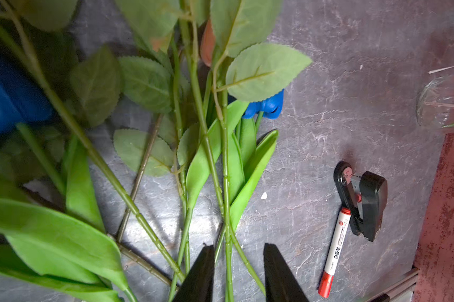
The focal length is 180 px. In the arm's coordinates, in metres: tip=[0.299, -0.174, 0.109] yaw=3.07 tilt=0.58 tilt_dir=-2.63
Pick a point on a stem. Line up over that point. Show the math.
Stem: pixel (31, 141)
Going straight down, the gripper lands at: (198, 199)
Error right in the image ≈ -0.097 m
Error up in the image ≈ 0.055 m
Image right, in the arm's axes = (cos(yaw), sin(yaw)) = (cos(3.07), sin(3.07)) = (-0.997, 0.072)
Image up, in the arm's axes = (-sin(yaw), cos(yaw)) = (-0.072, -0.997)
Move = error right × image right + error up × image up = -0.097 × (-0.997, 0.072) + 0.055 × (-0.072, -0.997) = (0.093, -0.062) m
New position = tip + move = (0.299, -0.174) + (0.093, -0.062) = (0.392, -0.236) m
Distance to move = √(0.093² + (-0.062)²) = 0.112 m
Already lined up (within 0.02 m)? 0.112 ≥ 0.02, so no
